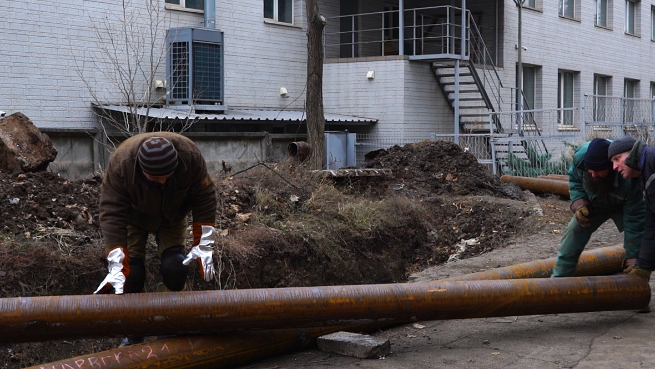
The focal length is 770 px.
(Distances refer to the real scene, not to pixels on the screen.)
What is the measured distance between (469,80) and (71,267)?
41.1ft

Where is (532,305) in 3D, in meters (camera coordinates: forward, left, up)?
(5.20, -1.40, -0.83)

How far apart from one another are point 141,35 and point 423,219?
6.53m

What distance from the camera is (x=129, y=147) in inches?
186

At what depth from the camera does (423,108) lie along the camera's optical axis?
17.0 metres

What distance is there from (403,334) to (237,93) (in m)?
10.6

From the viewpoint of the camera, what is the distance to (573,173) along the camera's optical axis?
220 inches

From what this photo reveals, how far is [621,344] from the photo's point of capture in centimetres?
501

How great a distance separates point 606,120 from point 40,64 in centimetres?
1012

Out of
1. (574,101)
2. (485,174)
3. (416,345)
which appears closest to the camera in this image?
(416,345)

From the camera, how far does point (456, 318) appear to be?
5.10 m

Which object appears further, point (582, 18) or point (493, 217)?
point (582, 18)

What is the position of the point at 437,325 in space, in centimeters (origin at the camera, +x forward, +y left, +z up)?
(578, -83, -106)

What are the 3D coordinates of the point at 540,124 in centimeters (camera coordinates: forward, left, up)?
(1793, -506, 143)

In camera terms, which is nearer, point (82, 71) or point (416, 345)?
point (416, 345)

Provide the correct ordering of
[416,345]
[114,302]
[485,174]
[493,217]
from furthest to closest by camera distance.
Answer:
1. [485,174]
2. [493,217]
3. [416,345]
4. [114,302]

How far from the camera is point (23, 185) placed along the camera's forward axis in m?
7.37

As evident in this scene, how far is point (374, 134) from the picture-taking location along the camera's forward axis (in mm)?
16939

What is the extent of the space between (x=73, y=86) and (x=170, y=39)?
186cm

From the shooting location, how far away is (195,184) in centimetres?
491

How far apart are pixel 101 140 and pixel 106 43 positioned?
188cm

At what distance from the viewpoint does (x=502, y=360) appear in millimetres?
4797

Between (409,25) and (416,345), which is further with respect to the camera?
(409,25)
